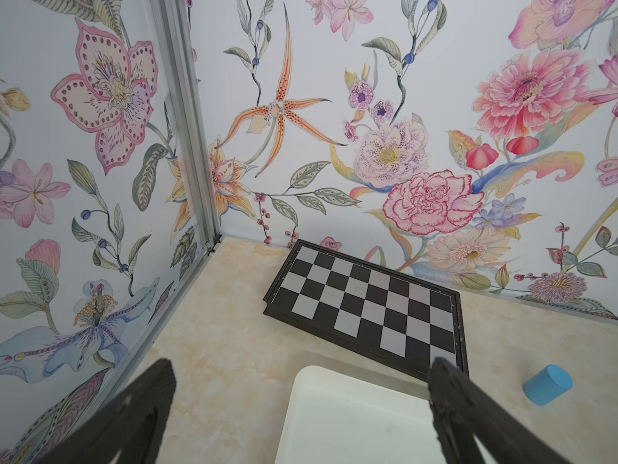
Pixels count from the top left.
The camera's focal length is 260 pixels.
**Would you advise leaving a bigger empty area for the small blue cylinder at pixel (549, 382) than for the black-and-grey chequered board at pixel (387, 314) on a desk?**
No.

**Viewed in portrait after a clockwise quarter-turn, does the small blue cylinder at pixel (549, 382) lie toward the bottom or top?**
Bottom.

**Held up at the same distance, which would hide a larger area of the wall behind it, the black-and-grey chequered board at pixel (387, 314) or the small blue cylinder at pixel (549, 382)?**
The black-and-grey chequered board.

